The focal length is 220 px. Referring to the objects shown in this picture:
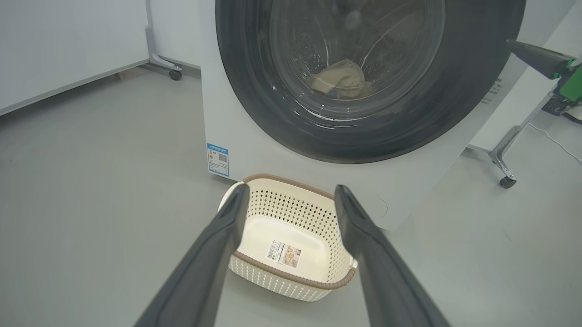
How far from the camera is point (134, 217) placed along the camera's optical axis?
0.581 metres

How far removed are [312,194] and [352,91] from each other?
0.907 feet

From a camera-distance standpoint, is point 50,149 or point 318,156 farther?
point 50,149

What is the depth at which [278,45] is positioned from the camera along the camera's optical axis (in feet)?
1.478

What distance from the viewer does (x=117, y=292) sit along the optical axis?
0.444 metres

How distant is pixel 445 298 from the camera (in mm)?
567

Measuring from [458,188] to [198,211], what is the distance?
107.1 cm

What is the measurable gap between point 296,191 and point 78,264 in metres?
0.527

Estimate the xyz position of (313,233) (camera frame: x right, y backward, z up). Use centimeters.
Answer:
(6.3, -63.2, -17.1)

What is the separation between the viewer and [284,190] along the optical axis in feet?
1.940

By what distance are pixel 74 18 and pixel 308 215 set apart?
114.4 centimetres

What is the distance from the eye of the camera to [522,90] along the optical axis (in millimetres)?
925

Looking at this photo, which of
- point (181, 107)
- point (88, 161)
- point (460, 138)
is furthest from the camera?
point (181, 107)

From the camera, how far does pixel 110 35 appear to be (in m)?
0.942

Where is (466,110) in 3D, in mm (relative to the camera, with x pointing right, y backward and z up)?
(305, -372, 112)

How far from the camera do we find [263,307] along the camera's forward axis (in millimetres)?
480

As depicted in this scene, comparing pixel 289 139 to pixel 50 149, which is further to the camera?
pixel 50 149

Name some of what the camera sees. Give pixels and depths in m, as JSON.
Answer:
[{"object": "washing machine door", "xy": [477, 91], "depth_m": 0.352}, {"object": "castered leg", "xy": [500, 159], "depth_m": 1.106}]
